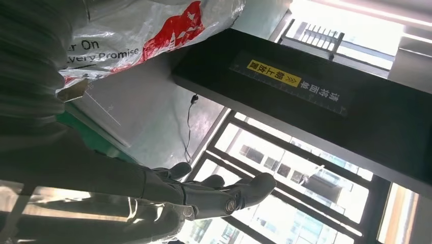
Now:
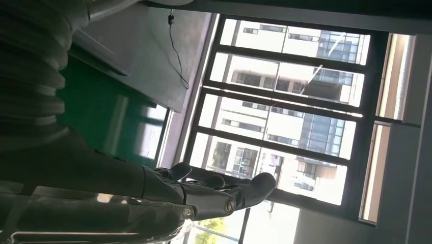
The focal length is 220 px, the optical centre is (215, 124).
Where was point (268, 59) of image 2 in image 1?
[274, 144]
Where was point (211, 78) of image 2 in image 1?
[216, 145]
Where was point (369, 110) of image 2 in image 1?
[370, 230]
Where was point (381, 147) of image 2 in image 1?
out of view
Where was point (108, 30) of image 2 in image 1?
[124, 102]
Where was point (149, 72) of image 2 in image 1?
[153, 142]
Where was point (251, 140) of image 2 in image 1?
[236, 221]
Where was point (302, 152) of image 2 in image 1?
out of view
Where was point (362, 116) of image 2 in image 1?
[362, 235]
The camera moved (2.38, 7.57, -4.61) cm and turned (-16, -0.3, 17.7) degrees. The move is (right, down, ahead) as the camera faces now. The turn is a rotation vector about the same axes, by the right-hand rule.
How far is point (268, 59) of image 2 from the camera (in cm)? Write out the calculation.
In image 1: (274, 144)
Lens distortion: small
With the camera's turn undone = (274, 144) rotated by (16, 0.3, -17.7) degrees = (270, 63)
Parallax in y = 63 - 59 = 4 px, too small to triangulate
Depth by eye ≈ 315.6 cm
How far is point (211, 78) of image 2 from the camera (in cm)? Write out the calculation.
In image 1: (216, 145)
Lens distortion: small
With the camera's turn undone = (216, 145) rotated by (16, 0.3, -17.7) degrees = (214, 83)
Parallax in y = 83 - 78 = 5 px, too small to triangulate
Depth by eye ≈ 337.5 cm
